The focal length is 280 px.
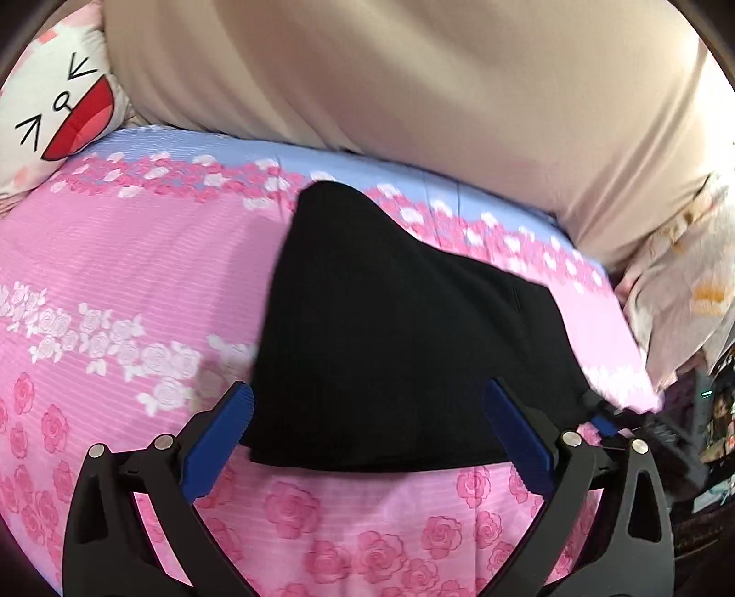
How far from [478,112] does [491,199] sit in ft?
0.710

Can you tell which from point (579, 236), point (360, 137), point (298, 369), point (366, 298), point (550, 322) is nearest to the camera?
point (298, 369)

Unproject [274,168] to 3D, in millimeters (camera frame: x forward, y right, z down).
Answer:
(367, -137, -196)

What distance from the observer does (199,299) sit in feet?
0.682

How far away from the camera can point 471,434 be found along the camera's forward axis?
0.627 feet

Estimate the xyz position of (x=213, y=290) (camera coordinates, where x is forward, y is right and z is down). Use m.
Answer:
(0.218, -0.132, -0.010)

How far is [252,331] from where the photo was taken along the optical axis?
0.680ft

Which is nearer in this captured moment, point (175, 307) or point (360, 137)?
point (175, 307)

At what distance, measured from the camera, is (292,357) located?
190mm

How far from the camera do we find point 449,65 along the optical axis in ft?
0.851

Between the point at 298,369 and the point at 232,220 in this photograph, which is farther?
the point at 232,220

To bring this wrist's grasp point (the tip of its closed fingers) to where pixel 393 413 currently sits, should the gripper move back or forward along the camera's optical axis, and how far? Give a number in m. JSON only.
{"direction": "forward", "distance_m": 0.055}

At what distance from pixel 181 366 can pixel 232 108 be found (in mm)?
416

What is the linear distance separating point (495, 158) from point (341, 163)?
256 millimetres

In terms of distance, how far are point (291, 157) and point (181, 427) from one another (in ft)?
1.326

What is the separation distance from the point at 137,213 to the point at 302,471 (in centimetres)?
32.7

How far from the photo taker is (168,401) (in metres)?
0.151

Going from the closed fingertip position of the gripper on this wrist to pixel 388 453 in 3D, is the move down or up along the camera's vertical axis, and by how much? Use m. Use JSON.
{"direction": "down", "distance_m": 0.066}

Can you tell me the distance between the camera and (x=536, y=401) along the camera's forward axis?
0.232 metres

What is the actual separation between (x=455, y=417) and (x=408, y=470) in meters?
0.055

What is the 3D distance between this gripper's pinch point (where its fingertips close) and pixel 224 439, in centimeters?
7.2

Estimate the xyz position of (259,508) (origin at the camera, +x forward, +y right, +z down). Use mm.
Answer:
(130, -66, 127)

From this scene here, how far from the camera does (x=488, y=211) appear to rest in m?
0.470

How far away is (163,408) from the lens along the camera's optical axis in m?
0.146

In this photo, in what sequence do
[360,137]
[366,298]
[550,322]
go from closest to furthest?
[366,298] < [550,322] < [360,137]

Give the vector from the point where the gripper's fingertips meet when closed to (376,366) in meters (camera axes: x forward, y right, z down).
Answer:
(0.072, 0.007, 0.012)

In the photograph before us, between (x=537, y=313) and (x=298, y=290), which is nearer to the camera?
(x=298, y=290)
